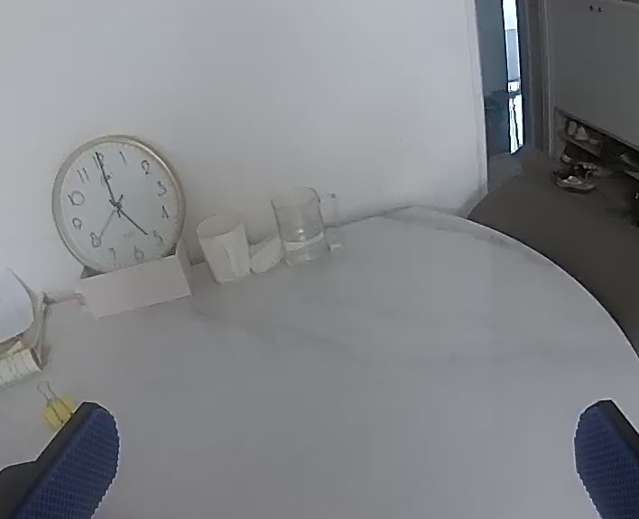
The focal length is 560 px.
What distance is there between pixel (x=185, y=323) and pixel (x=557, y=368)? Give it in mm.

It's about 600 mm.

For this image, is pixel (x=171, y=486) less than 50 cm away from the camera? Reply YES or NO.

NO

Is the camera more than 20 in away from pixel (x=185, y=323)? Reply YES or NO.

YES

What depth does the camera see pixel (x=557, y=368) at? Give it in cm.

I'd estimate 68.6 cm.

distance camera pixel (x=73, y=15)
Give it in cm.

It's about 83.0 cm away.

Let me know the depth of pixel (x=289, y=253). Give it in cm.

The camera is 102.7 cm from pixel (x=289, y=253).

